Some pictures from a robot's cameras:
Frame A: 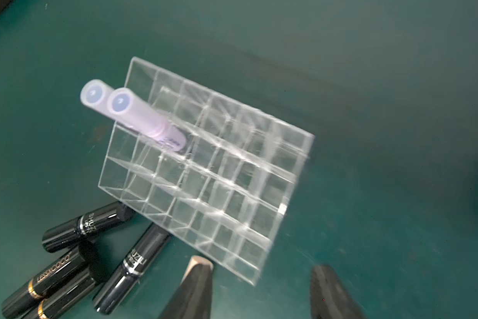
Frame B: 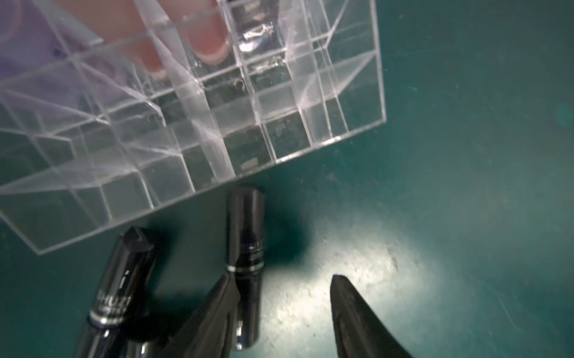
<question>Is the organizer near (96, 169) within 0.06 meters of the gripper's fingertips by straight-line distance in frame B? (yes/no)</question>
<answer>no</answer>
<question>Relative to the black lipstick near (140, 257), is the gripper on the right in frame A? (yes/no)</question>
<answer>yes</answer>
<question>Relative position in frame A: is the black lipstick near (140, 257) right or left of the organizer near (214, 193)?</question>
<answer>left</answer>
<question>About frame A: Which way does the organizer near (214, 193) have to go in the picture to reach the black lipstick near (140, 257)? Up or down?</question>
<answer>down</answer>
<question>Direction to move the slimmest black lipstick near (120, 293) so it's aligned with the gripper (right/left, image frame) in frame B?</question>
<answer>right</answer>
